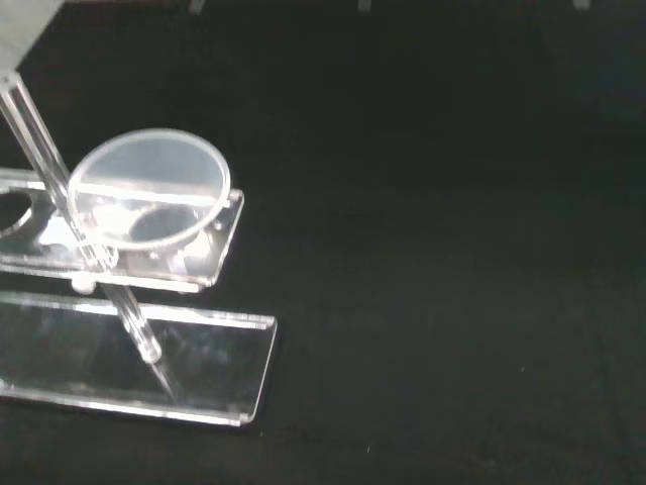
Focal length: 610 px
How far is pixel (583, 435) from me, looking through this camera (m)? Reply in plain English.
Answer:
Looks like 0.46 m.
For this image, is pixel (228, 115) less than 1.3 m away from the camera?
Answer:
Yes
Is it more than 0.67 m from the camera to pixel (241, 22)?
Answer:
Yes
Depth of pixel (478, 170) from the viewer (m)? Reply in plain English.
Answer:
Approximately 0.65 m.
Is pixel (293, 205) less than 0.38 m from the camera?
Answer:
No
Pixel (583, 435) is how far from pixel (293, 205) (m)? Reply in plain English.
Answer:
Around 0.34 m, point to point.
